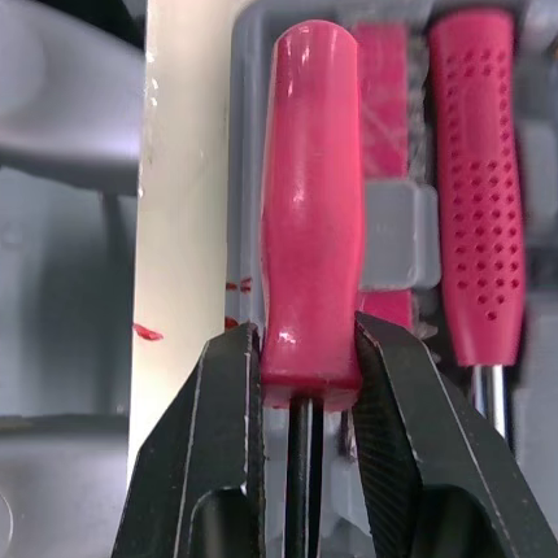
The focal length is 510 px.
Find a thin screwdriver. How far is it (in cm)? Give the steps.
Position in the image: (312, 181)
Edges: (266, 318), (353, 318)
Apparent span = 353 − 266 = 87 px
True span ≈ 1.5 cm
Distance = focal length × true span ÷ apparent span = 510 × 1.5 ÷ 87 = 8.8 cm
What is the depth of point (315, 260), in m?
0.088
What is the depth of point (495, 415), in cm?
13.1
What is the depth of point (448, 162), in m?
0.139
